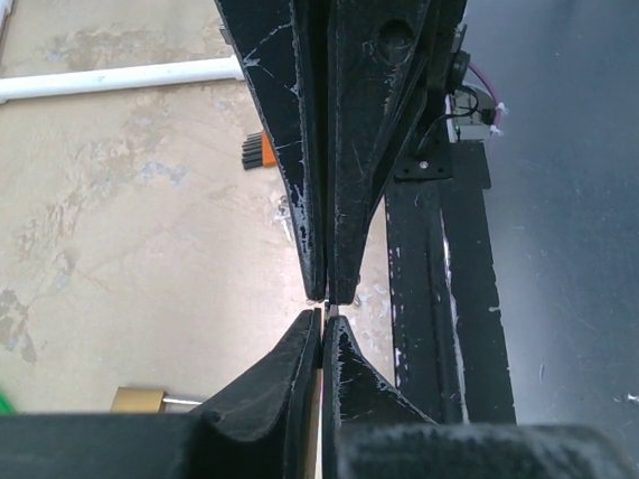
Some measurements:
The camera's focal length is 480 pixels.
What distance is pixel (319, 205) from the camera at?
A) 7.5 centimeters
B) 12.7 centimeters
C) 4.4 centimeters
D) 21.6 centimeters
B

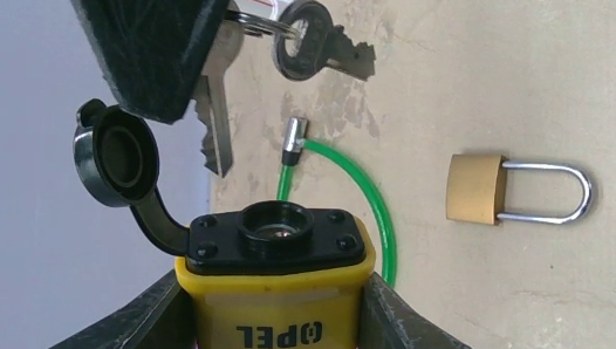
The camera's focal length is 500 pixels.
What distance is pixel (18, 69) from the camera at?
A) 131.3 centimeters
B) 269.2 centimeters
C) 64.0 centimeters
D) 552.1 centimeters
C

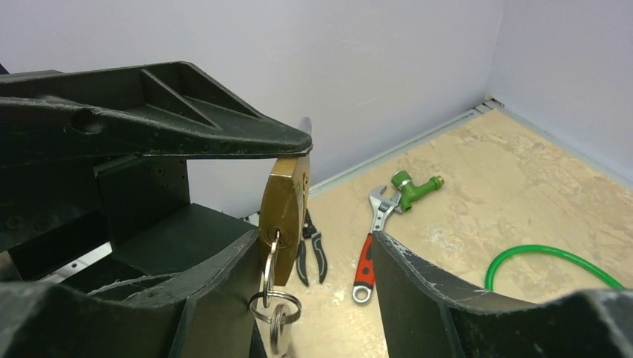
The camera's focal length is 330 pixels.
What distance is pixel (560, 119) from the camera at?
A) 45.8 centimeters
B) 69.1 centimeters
B

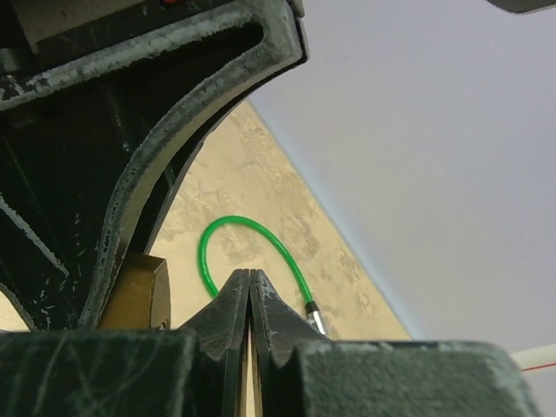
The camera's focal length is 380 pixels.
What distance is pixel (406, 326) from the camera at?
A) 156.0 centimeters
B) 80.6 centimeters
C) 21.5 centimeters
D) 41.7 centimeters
B

